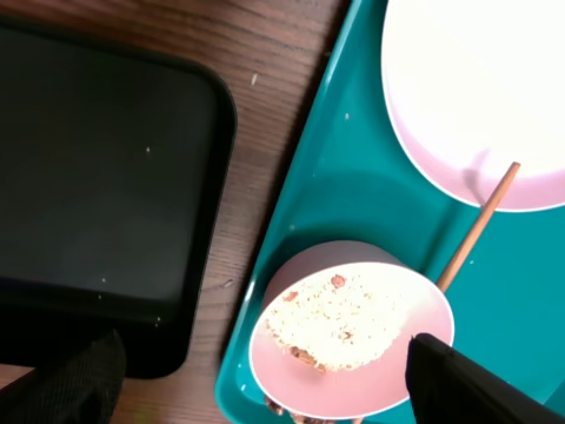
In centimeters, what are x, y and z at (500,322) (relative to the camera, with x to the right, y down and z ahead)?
(16.3, 8.2, 29.0)

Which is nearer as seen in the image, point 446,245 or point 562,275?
point 446,245

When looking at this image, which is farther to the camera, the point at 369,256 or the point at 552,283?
the point at 552,283

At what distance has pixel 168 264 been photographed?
0.239 meters

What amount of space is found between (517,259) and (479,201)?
0.255 feet

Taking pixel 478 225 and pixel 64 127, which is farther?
pixel 478 225

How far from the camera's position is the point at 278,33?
192 millimetres

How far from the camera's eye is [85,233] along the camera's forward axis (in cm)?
22.4

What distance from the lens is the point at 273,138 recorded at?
8.45 inches

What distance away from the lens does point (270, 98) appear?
0.672ft

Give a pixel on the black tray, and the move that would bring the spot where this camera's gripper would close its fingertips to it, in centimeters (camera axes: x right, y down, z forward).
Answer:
[32,177], offset (-13.5, -5.3, 11.2)

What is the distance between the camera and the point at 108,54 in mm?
185

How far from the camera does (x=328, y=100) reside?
0.199 metres

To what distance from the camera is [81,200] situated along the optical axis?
0.215 meters

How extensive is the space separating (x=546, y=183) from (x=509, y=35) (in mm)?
89

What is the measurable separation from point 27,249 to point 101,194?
6.1cm

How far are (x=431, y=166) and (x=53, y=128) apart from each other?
204 millimetres

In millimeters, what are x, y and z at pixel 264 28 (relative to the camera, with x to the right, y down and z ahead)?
(-9, -91, 190)
